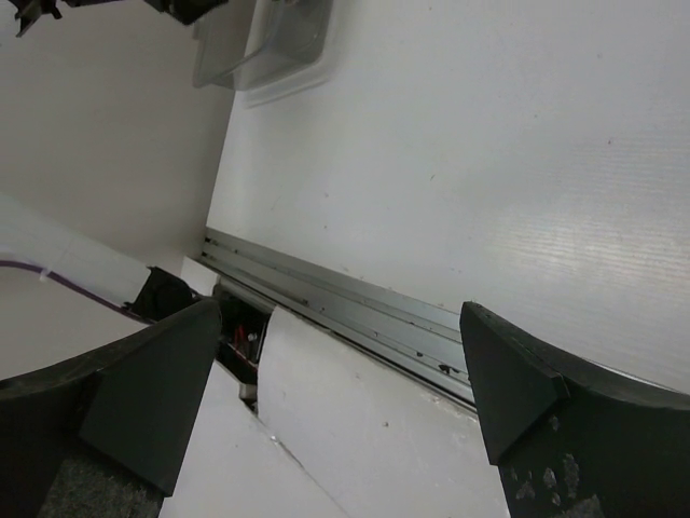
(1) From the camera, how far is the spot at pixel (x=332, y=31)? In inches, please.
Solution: Close to 21.8 inches.
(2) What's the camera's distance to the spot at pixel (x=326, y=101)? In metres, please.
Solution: It's about 0.540 metres away.
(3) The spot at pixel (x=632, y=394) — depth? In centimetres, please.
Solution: Roughly 7.0 centimetres from the viewpoint.
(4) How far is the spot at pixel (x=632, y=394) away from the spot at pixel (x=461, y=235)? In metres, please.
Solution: Around 0.280 metres, point to point.
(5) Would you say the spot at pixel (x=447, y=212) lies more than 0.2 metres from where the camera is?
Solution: yes
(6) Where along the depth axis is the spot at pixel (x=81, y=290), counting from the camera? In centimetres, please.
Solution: It's 48.4 centimetres away.
